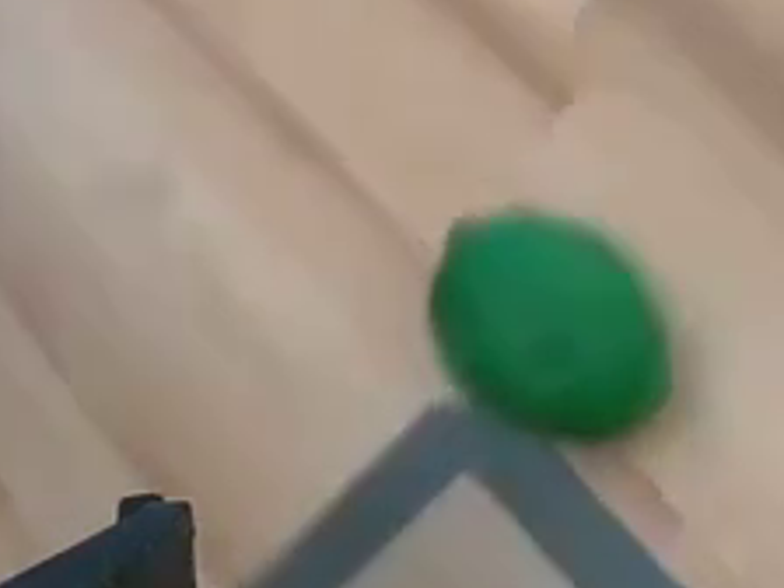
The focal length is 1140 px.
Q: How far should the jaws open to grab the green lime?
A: I'd put it at 7.4 cm.
